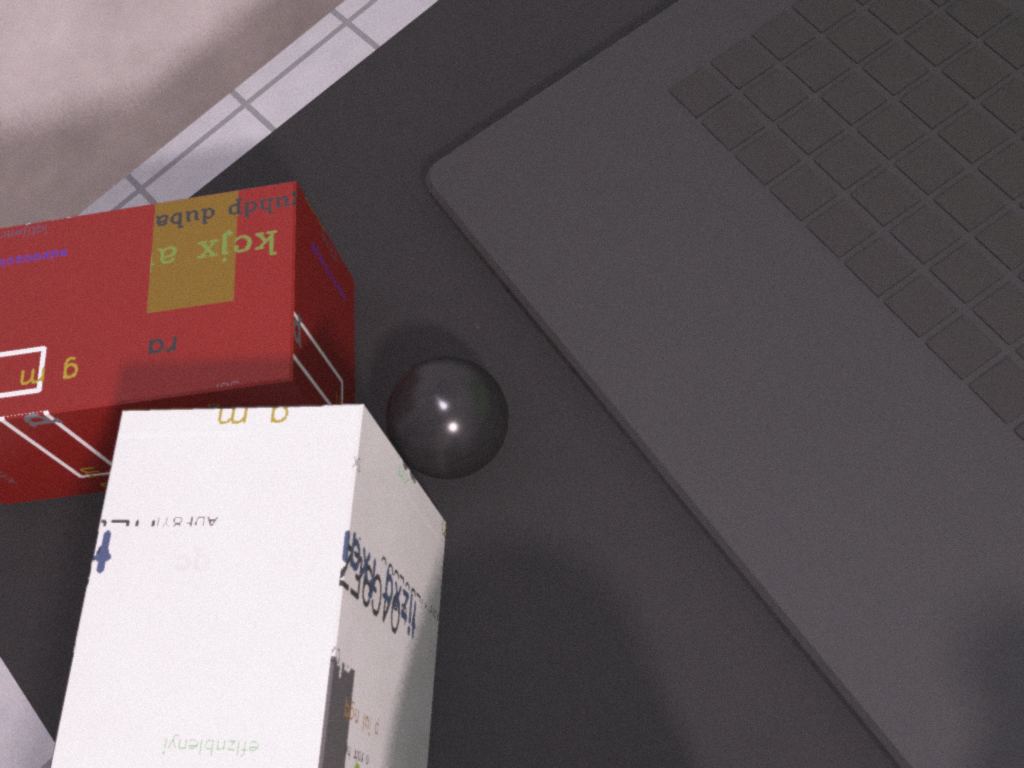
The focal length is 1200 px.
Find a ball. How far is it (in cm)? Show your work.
Position in the image: (447, 417)
Edges: (386, 418), (508, 418)
Apparent span = 508 - 386 = 122 px
True span ≈ 3.9 cm
Distance from the camera = focal length × true span / apparent span = 1200 × 3.9 / 122 = 38.4 cm
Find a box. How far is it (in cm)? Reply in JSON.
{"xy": [162, 325], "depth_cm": 36.9}
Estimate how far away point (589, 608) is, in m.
0.376
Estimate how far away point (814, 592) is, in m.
0.354
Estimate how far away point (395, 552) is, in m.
0.335
